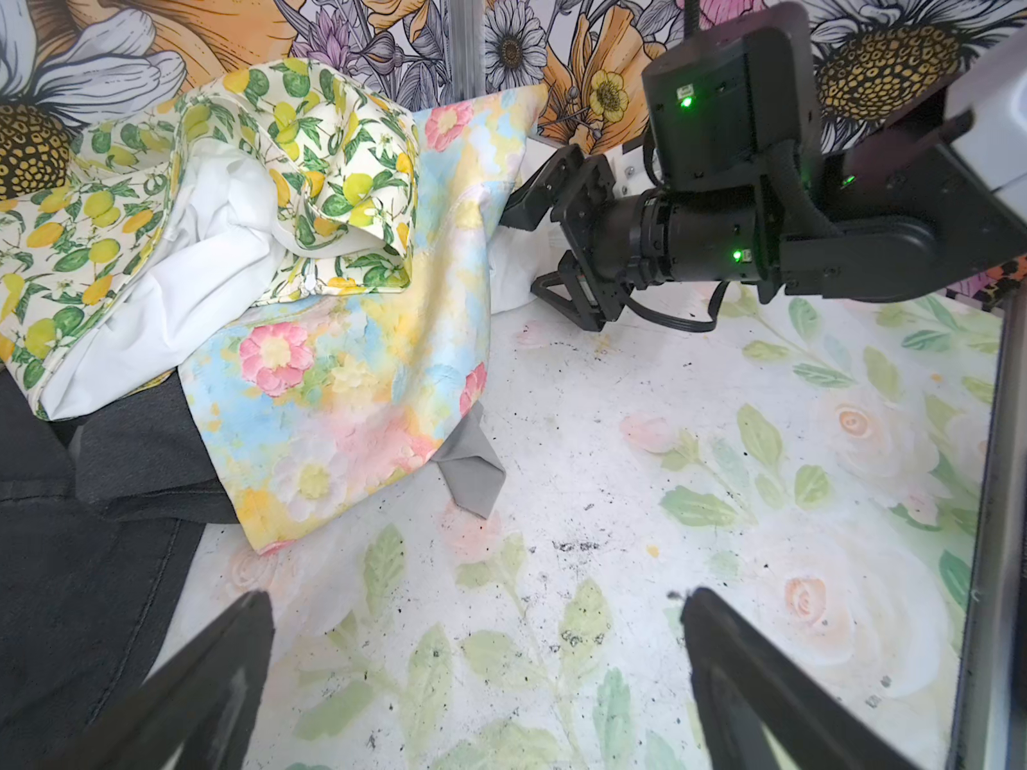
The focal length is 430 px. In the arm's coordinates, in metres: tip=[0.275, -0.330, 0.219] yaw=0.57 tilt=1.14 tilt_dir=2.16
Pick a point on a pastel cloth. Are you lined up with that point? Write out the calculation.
Pastel cloth: pixel (330, 389)
Going straight down, the gripper lands at: (490, 697)
Gap right in the image: about -0.101 m
Gap up in the image: about 0.152 m
Image right, in the arm's axes = (cos(yaw), sin(yaw)) = (cos(0.57), sin(0.57)) = (0.842, 0.540)
Image up, in the arm's axes = (-sin(yaw), cos(yaw)) = (-0.540, 0.842)
Move = gap right * image right + gap up * image up = -0.101 * (0.842, 0.540) + 0.152 * (-0.540, 0.842) = (-0.167, 0.073) m
New position = tip + move = (0.275, -0.330) + (-0.167, 0.073) = (0.108, -0.257) m
Distance to move = sqrt((-0.167)^2 + 0.073^2) = 0.182 m
Lined up (within 0.02 m)? 0.182 >= 0.02, so no
